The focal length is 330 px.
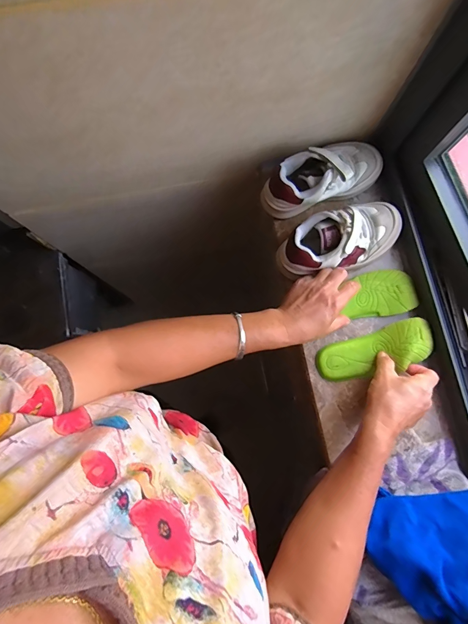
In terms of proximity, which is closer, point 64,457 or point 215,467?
point 64,457

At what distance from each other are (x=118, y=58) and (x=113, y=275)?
1.996ft

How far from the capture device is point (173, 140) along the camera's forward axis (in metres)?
0.464

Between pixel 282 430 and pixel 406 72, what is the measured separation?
115.1cm

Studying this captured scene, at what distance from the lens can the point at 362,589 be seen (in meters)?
0.423

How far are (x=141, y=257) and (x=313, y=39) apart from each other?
58.4cm

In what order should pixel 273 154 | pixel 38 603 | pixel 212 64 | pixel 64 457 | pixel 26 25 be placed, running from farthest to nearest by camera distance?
1. pixel 273 154
2. pixel 212 64
3. pixel 26 25
4. pixel 64 457
5. pixel 38 603

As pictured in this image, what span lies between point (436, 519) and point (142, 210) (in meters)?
0.666

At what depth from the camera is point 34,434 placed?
0.741 ft

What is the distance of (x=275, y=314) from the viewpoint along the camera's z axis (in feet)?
1.470

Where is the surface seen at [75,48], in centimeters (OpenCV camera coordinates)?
(-15.2, -25.3, 31.8)

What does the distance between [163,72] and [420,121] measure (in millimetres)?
342

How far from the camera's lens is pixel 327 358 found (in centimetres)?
49.7

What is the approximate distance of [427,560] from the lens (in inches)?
14.96

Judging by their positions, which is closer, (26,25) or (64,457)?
(64,457)

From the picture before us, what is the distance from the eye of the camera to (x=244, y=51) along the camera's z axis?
1.176 ft

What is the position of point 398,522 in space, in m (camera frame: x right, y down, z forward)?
(0.206, 0.263, 0.415)

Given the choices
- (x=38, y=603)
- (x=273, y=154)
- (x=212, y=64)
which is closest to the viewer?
(x=38, y=603)

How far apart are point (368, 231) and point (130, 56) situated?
37.2cm

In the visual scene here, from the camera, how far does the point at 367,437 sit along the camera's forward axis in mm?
398

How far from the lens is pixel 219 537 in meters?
0.265

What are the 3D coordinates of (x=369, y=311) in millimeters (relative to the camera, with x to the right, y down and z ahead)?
(209, -1, 512)

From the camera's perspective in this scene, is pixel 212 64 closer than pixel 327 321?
Yes
